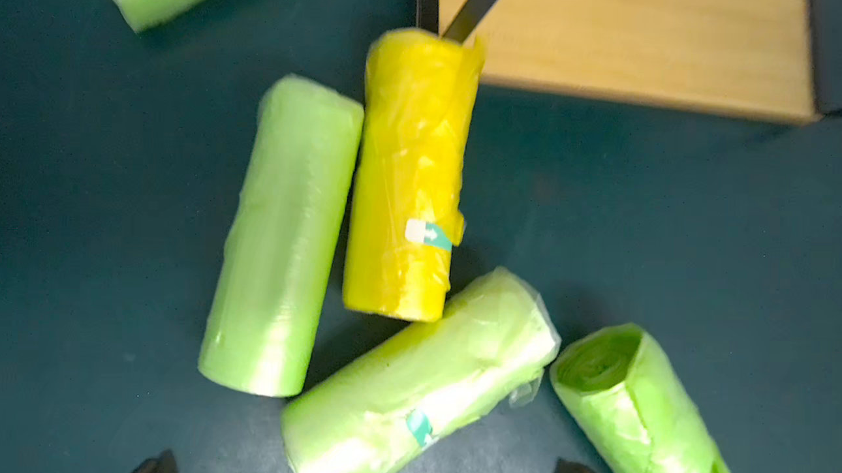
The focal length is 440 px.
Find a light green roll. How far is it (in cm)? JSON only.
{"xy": [440, 373], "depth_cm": 20.8}
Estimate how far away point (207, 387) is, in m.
0.231
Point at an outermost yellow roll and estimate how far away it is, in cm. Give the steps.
Location: (422, 71)
Edge pixels: (395, 317), (429, 33)
Apparent size = √((429 − 395)² + (317 − 33)²) = 286 px
Real size ≈ 13.0 cm
Distance from the camera = focal length × real size / apparent size = 440 × 13.0 / 286 = 20.0 cm
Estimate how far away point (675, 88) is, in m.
0.288
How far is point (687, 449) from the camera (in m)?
0.217
